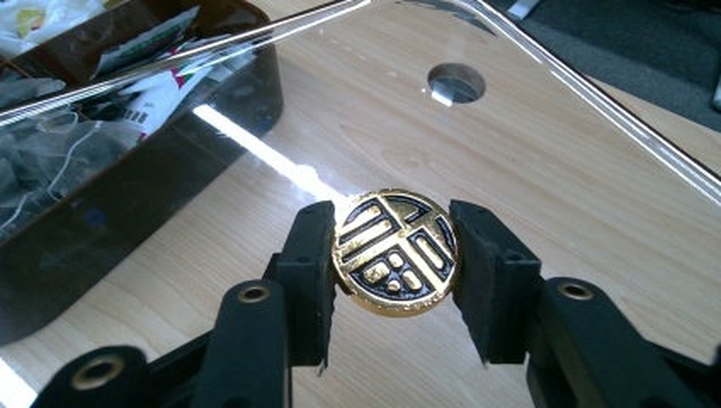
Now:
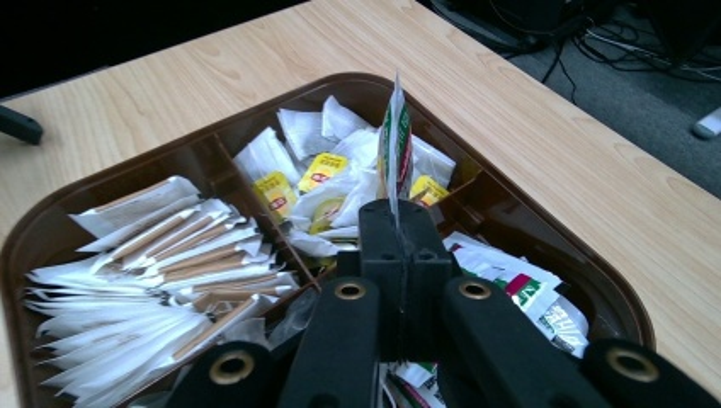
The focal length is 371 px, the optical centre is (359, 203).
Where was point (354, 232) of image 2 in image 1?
[55, 31]
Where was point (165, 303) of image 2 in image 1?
out of view
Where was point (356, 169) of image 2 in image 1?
out of view
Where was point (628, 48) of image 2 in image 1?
out of view
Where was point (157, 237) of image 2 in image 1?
out of view
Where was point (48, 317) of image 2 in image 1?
out of view
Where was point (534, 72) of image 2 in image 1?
out of view
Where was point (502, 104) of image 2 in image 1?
out of view
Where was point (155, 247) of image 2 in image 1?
out of view
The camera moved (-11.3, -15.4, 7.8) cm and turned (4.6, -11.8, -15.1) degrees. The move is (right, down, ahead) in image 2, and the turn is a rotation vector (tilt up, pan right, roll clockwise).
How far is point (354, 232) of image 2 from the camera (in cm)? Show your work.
Same point in image 1: (55, 31)
Lens distortion: small
Corrected for the turn = (55, 31) rotated by (-4.6, 11.8, 15.1) degrees = (214, 31)
Disparity in y = 31 - 232 = -201 px
Pixels from centre = 31 - 203 = -172 px
Depth = (focal length * move down - pixels from centre * move ahead) / disparity = (371 * (-15.4) - (-172) * 7.8) / (-201) = (-5713.4 - (-1341.6)) / (-201) = -4371.8 / (-201) = 21.8 cm
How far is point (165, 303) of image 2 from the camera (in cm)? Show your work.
Same point in image 1: out of view, so can't triangulate
Estimated depth ≈ 18.2 cm
